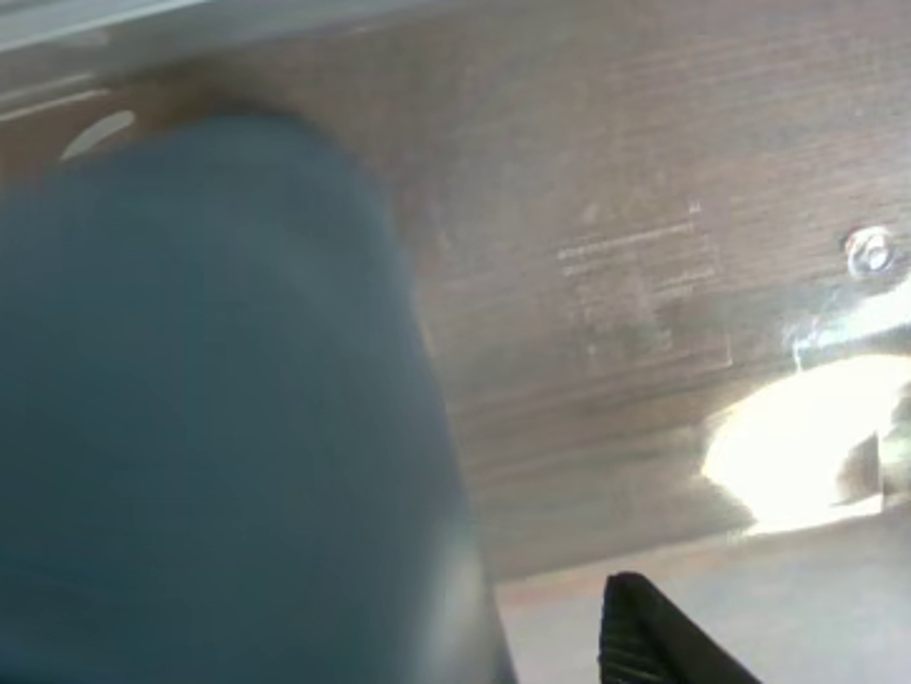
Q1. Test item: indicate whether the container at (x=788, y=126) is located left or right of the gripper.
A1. Right.

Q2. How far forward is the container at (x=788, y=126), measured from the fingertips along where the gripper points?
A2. 12.5cm.

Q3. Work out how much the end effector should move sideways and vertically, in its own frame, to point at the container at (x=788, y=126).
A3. Right: 8.2cm, then up: 3.0cm.

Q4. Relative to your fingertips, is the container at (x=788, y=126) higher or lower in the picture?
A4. Higher.

